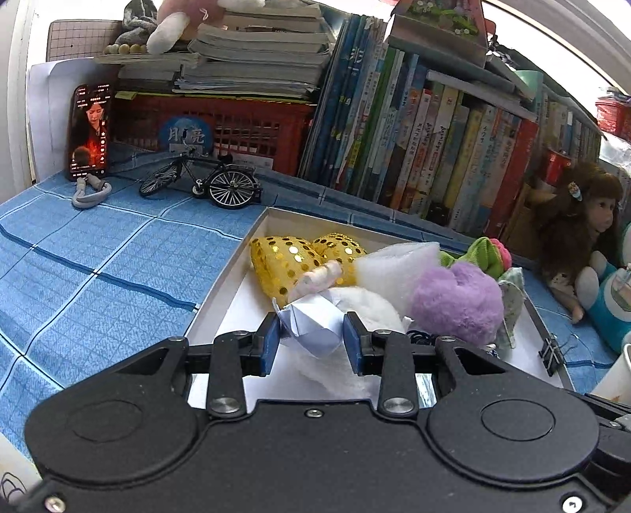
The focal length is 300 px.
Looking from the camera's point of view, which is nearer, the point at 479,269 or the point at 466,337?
the point at 466,337

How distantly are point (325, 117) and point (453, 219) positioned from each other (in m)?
0.289

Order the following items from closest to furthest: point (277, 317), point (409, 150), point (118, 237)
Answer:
point (277, 317), point (118, 237), point (409, 150)

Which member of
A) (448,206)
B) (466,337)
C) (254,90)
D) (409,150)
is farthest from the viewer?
(448,206)

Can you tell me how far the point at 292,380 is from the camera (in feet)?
0.586

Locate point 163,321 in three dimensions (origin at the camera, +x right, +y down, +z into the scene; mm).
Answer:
(-111, 53, 194)

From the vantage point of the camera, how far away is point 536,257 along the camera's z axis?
1.302ft

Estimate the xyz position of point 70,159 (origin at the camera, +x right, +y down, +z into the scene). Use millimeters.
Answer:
(-403, -150, 347)

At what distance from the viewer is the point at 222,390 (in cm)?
6.6

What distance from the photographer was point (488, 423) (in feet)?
0.156

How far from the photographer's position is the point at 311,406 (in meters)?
0.061

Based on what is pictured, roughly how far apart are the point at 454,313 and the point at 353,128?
12.54 inches

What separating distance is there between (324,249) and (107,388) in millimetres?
216

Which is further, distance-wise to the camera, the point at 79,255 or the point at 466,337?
the point at 79,255

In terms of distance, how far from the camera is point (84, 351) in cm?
15.0

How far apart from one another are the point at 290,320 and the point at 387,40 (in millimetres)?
413

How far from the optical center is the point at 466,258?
25.4 centimetres

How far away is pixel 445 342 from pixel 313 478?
0.070 meters

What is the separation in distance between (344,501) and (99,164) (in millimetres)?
520

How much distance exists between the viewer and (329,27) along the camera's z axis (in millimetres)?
343

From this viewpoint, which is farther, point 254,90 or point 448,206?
point 448,206

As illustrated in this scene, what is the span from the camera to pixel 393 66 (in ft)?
1.192

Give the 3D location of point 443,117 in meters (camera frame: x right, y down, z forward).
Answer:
(0.206, -0.210, 0.401)
